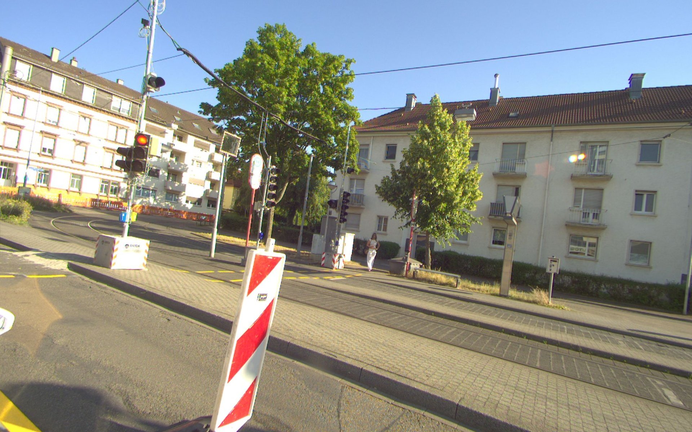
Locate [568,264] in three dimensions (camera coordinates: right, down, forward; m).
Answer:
(13.93, 2.37, 22.47)

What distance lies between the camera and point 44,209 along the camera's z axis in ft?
76.9

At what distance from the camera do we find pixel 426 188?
1423 cm

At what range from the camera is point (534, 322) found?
9480 mm

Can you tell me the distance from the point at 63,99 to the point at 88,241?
123 feet

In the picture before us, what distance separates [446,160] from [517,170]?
13.2 meters

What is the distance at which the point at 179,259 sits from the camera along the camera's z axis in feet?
37.5

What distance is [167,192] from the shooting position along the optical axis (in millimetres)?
50230

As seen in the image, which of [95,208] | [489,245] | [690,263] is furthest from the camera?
[95,208]

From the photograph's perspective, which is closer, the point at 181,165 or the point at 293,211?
the point at 293,211

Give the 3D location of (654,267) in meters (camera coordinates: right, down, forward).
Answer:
(17.59, 2.30, 20.38)

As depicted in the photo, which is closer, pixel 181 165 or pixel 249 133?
pixel 249 133

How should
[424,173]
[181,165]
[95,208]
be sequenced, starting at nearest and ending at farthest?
[424,173]
[95,208]
[181,165]

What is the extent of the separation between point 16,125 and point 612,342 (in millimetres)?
50684

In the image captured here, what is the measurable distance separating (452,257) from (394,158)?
10560mm

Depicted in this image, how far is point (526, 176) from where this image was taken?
78.3 ft

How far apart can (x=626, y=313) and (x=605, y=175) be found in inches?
418

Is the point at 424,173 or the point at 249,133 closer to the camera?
the point at 424,173

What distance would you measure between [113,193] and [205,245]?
35.4 metres

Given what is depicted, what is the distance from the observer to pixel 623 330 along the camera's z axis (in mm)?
9567

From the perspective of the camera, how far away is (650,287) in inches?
680

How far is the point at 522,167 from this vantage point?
954 inches

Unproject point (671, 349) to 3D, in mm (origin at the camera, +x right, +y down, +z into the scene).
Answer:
(7743, 2852, 8496)
